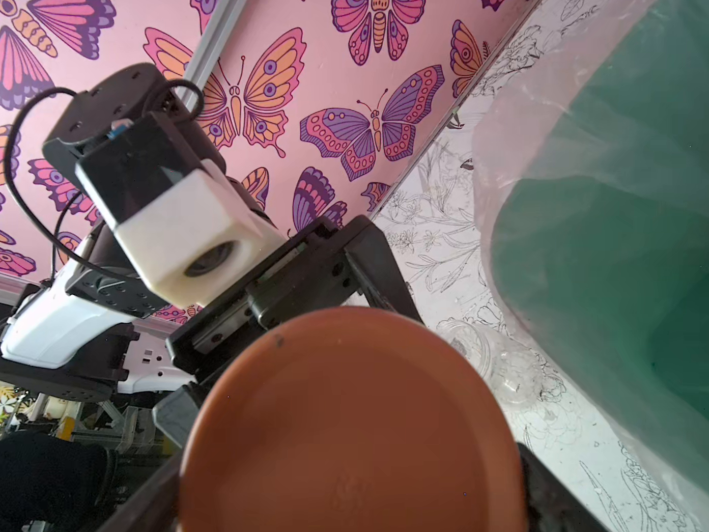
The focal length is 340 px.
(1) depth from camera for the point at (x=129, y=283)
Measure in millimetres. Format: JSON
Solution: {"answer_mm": 225}
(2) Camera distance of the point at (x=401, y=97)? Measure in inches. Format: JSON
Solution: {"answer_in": 26.7}
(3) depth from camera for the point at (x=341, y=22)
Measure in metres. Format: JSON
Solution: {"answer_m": 0.574}
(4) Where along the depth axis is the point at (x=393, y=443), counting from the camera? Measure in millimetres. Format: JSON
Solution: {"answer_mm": 76}
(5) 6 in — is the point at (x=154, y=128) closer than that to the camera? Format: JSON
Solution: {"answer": true}
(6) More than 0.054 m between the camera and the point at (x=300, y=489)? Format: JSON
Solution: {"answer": true}
